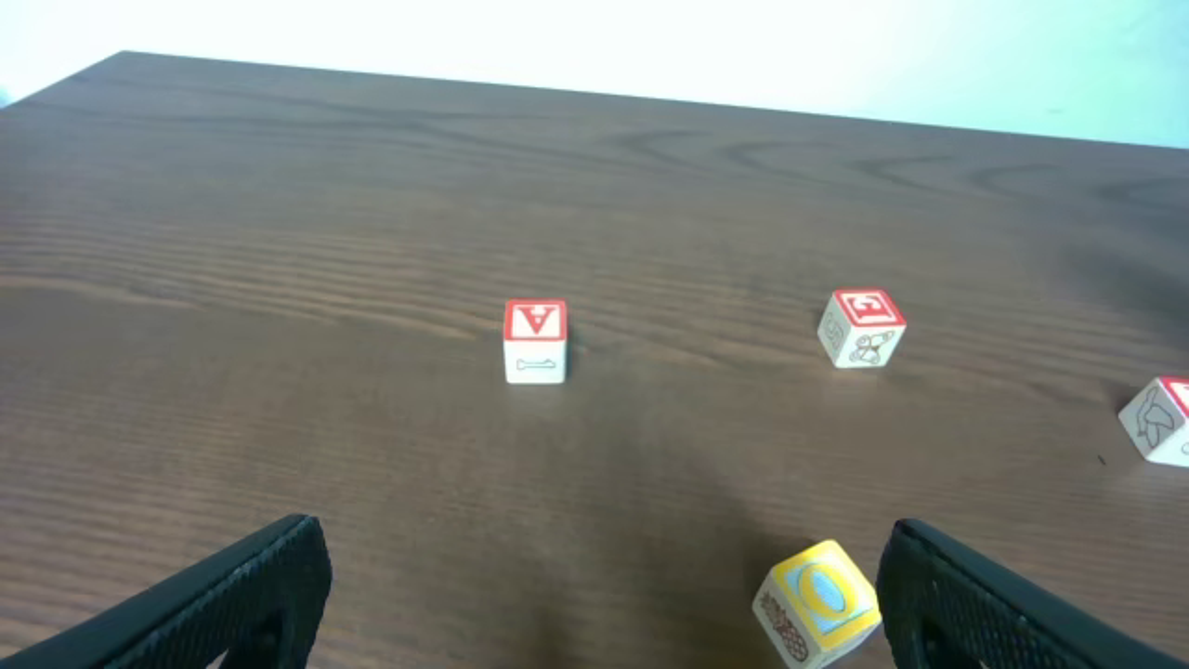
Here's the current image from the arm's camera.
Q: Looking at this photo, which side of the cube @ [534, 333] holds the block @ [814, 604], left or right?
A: right
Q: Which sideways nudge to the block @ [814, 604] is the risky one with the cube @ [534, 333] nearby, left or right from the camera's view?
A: left
